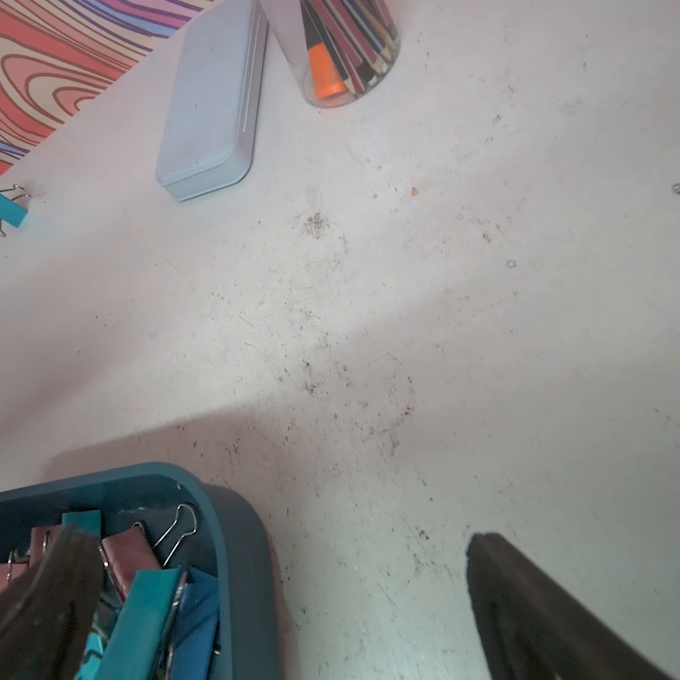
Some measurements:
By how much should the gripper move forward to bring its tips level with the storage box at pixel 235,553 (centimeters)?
5 centimeters
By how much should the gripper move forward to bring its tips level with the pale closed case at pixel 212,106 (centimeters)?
33 centimeters
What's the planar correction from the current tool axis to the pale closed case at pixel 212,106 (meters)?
left: 0.07 meters; up: 0.11 meters
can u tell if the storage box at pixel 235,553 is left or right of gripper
left
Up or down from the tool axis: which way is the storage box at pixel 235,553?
down
